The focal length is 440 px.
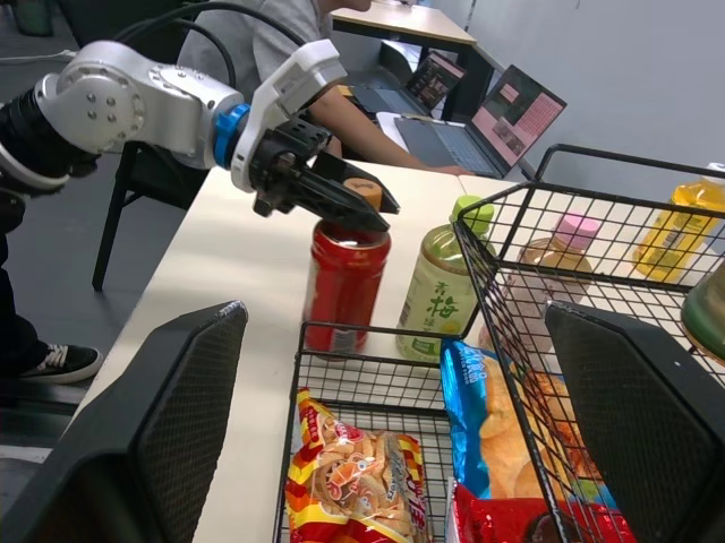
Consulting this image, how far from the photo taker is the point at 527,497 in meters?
0.232

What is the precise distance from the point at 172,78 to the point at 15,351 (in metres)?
1.018

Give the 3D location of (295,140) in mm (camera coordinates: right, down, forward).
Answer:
(-48, -90, 299)

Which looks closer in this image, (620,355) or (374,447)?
(620,355)

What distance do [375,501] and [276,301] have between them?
234 millimetres

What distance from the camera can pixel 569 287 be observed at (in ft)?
1.102

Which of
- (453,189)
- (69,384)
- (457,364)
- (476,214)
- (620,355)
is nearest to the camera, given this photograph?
(620,355)

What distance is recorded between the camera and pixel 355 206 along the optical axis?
0.992ft

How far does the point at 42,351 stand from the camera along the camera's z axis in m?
1.068

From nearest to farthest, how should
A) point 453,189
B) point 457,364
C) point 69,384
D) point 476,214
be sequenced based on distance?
1. point 476,214
2. point 457,364
3. point 453,189
4. point 69,384

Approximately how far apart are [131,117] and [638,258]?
0.604m

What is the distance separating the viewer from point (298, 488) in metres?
0.236

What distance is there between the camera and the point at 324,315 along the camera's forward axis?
13.87 inches

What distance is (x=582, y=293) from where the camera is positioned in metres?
0.344

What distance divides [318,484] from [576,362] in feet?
0.605

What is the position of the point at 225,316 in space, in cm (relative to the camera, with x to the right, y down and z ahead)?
(-2.8, 0.9, 8.8)

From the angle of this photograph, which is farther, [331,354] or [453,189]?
[453,189]

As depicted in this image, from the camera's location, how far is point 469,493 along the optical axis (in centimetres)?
22.8

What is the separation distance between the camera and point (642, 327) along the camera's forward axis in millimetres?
76

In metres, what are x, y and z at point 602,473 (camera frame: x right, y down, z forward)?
(0.044, 0.037, 0.081)

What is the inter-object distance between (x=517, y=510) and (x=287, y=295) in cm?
28.5

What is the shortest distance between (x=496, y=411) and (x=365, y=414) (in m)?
0.113

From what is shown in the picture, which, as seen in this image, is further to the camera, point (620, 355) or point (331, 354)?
point (331, 354)
